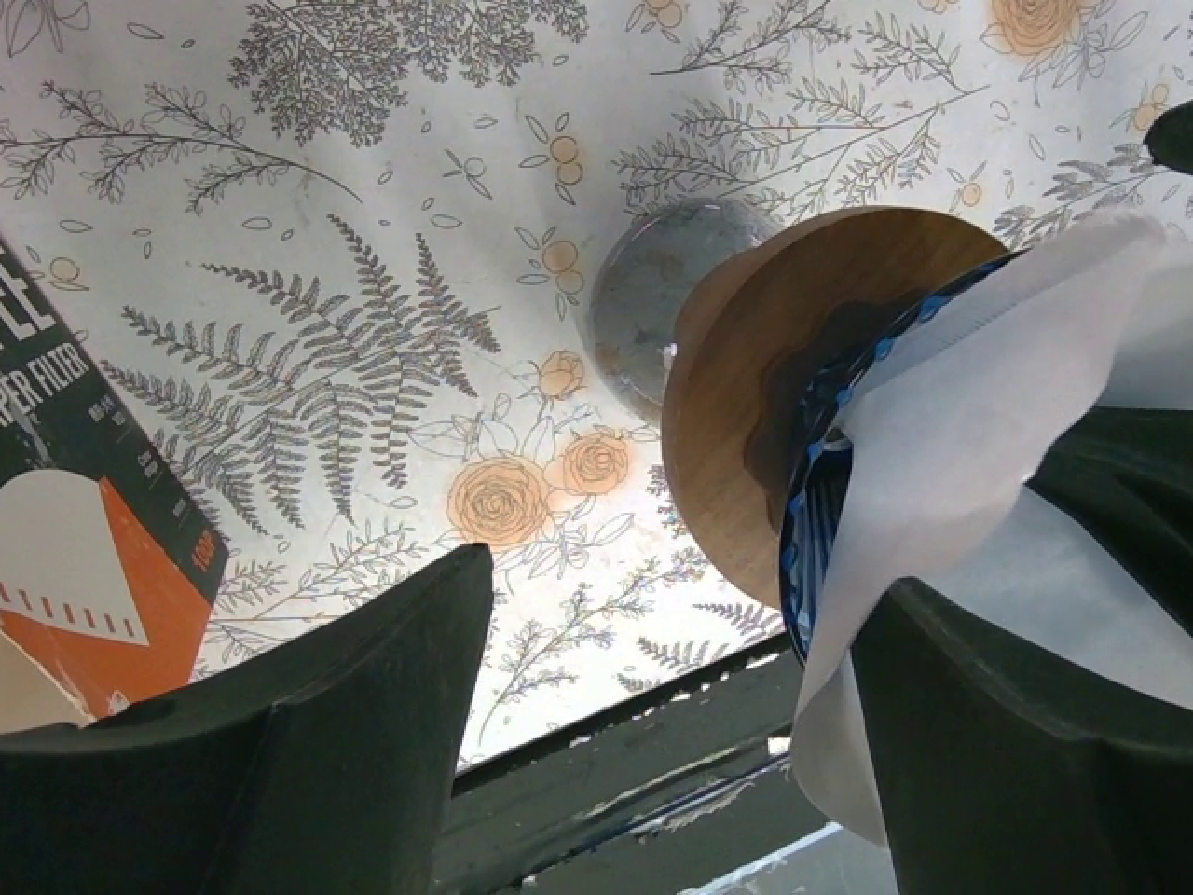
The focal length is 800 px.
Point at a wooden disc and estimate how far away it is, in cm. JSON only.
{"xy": [800, 302], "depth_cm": 16.9}
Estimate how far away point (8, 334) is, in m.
0.21
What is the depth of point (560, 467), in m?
0.32
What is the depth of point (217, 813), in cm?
6.1
